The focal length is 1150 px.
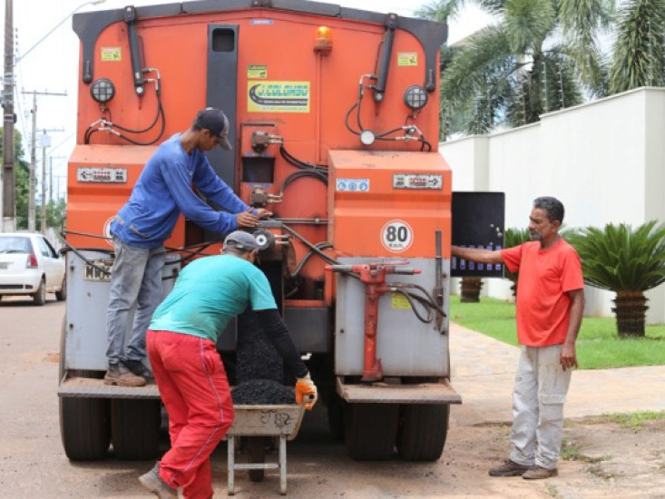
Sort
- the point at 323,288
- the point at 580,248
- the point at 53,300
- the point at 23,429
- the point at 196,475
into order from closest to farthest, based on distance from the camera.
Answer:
the point at 196,475, the point at 323,288, the point at 23,429, the point at 580,248, the point at 53,300

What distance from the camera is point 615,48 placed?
24163mm

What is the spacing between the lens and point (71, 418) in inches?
301

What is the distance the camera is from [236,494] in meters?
7.01

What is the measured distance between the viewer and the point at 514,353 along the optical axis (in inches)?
601

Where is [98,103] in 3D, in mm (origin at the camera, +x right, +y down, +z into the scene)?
(-1613, -1004, 7912)

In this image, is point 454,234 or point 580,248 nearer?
point 454,234

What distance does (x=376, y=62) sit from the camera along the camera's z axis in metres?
8.06

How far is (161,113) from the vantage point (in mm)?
7940

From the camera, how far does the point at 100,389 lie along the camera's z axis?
7090 mm

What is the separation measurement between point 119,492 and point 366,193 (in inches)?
94.9

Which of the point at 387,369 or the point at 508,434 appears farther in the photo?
the point at 508,434

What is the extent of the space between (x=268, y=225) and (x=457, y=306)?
17645 millimetres

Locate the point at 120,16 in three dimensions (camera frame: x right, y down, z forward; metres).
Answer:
(-1.47, -1.61, 7.94)

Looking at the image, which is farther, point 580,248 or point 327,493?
point 580,248

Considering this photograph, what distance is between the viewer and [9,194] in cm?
3045

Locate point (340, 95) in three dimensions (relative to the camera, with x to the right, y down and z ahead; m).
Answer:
(0.06, -1.08, 8.06)

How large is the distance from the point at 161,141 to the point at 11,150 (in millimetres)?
23987

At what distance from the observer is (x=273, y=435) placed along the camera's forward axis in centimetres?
680

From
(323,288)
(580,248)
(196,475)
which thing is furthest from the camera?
(580,248)

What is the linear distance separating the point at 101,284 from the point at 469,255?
251 centimetres

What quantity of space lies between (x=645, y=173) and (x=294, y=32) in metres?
11.4

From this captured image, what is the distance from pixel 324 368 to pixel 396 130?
1.82 m
